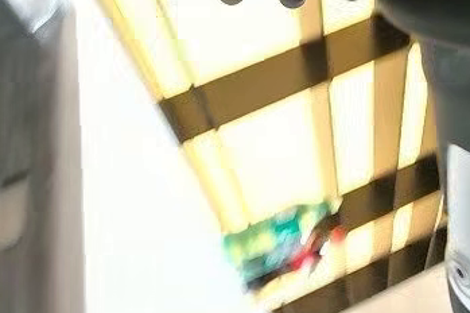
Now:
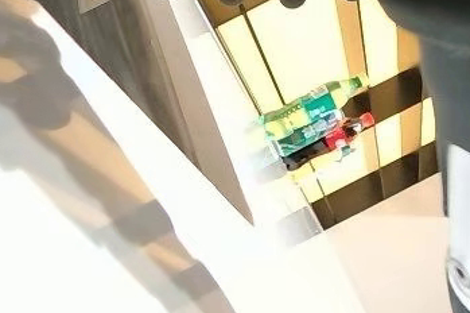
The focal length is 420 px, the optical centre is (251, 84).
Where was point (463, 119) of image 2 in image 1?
on the gripper
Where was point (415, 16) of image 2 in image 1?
on the gripper
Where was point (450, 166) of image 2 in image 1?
on the gripper
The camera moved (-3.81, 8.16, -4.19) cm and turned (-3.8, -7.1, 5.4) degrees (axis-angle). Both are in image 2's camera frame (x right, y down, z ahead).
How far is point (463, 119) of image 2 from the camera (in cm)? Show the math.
In image 1: it moves with the camera, so can't triangulate
Depth by eye: about 6.7 cm
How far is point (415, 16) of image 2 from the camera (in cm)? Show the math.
In image 1: it moves with the camera, so can't triangulate
Depth by eye: about 6.3 cm
